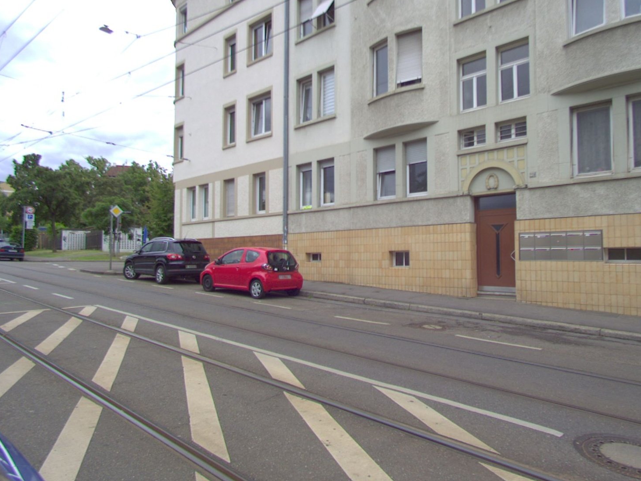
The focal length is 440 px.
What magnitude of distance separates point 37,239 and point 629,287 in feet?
183

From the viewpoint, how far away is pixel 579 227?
985 cm

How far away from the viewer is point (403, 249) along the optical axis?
1330 cm

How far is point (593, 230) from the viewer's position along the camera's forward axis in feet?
31.7

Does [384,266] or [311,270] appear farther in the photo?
[311,270]

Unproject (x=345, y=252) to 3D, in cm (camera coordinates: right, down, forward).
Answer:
(87, 40, 1505)

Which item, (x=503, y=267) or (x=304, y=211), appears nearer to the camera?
(x=503, y=267)

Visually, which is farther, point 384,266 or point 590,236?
point 384,266

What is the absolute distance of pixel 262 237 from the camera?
18.3 meters

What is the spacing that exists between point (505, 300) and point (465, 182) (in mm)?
3290

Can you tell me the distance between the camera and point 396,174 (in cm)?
1358

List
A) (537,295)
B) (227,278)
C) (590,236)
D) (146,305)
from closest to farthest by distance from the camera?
1. (590,236)
2. (537,295)
3. (146,305)
4. (227,278)

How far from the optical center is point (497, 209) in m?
11.6

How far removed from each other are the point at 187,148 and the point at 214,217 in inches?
180

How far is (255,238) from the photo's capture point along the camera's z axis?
18.7m

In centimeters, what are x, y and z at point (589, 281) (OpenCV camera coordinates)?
(620, 92, 971)

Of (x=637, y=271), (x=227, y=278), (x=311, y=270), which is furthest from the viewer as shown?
(x=311, y=270)

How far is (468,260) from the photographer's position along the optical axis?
11.8 meters

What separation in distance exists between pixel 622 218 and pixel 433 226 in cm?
472

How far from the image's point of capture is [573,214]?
32.8 ft

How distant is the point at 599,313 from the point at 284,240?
1103 centimetres

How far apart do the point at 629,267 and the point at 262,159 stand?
1368 centimetres

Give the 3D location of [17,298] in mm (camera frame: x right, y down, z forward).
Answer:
(-8126, 1500, 12393)
